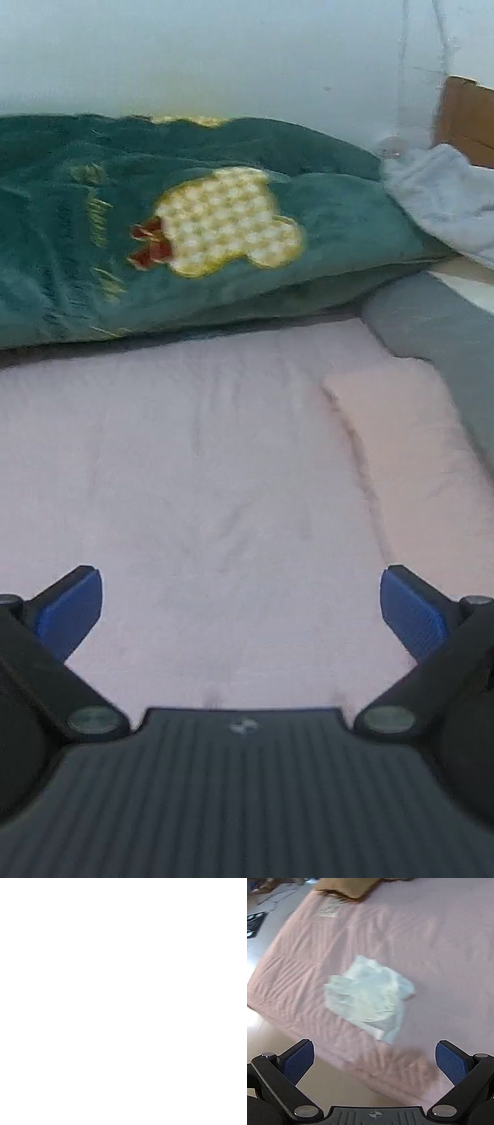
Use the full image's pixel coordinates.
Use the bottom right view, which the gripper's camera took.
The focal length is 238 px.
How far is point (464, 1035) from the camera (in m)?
0.426
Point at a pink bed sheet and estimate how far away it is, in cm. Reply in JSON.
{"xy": [457, 917], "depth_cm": 55.3}
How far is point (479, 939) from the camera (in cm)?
51.0
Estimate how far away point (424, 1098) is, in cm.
40.0
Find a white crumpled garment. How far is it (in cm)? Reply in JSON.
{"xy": [370, 996], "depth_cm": 46.7}
